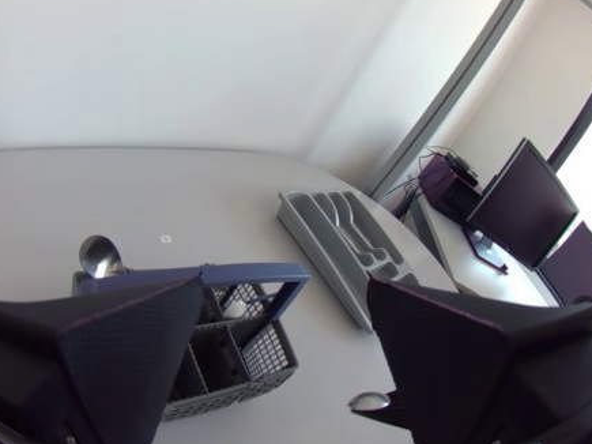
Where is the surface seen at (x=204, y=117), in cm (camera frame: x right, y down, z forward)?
(-22.1, -25.2, 69.7)

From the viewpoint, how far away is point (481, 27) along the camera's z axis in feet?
3.421

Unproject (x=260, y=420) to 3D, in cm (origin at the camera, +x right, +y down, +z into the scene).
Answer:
(-4.5, 26.9, 35.5)

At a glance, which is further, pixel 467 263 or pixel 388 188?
pixel 467 263

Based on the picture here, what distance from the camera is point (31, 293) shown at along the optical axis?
0.959 ft

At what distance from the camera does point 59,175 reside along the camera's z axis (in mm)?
443

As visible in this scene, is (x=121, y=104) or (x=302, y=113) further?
(x=302, y=113)

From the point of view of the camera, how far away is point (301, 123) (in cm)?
92.0

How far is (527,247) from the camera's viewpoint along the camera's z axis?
4.133 feet

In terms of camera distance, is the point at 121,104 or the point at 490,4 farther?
the point at 490,4

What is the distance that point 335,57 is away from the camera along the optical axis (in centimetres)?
78.1

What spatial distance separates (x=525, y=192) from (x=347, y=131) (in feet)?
2.812

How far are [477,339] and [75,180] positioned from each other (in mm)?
609

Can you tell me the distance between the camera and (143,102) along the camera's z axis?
565 millimetres

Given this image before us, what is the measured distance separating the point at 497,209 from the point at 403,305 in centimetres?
135.2

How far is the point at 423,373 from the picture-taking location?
70mm

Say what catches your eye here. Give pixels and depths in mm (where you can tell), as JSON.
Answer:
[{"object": "grey organizer", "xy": [344, 237]}, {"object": "basket", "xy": [217, 339], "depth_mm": 324}]

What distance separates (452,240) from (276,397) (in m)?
1.113
